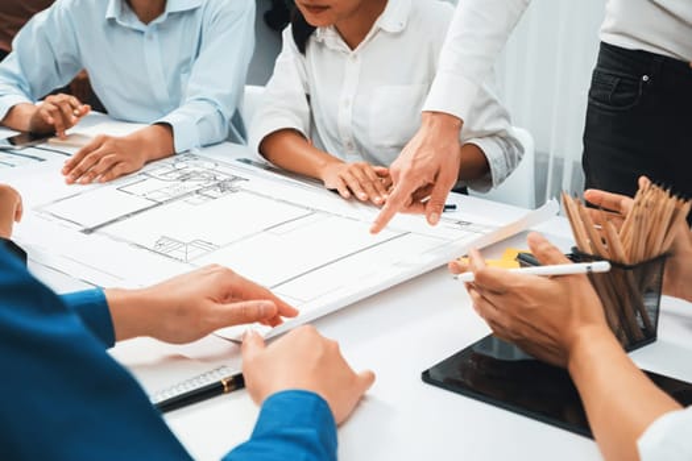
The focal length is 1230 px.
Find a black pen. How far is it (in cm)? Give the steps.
Pixel: (198, 389)
Edge pixels: (153, 403), (241, 376)
Apparent size = √((241 - 153)² + (403 - 376)²) = 92 px
Physical size ≈ 9.6 cm
Depth = focal length × physical size / apparent size = 1230 × 9.6 / 92 = 128.3 cm
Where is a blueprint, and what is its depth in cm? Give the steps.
Pixel: (237, 232)
Edge pixels: (28, 220), (510, 232)
Apparent size = √((510 - 28)² + (232 - 220)²) = 482 px
Physical size ≈ 65.8 cm
Depth = focal length × physical size / apparent size = 1230 × 65.8 / 482 = 167.9 cm
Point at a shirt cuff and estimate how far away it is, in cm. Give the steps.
Pixel: (92, 314)
Edge pixels: (77, 291), (114, 344)
Apparent size = √((114 - 77)² + (344 - 291)²) = 65 px
Physical size ≈ 7.1 cm
Depth = focal length × physical size / apparent size = 1230 × 7.1 / 65 = 134.4 cm
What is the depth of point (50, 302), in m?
0.95
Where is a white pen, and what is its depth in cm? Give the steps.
Pixel: (552, 270)
Edge pixels: (455, 277), (609, 265)
Apparent size = √((609 - 455)² + (277 - 265)²) = 154 px
Physical size ≈ 15.7 cm
Depth = focal length × physical size / apparent size = 1230 × 15.7 / 154 = 125.4 cm
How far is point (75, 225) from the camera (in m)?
1.75
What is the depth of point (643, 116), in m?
1.86
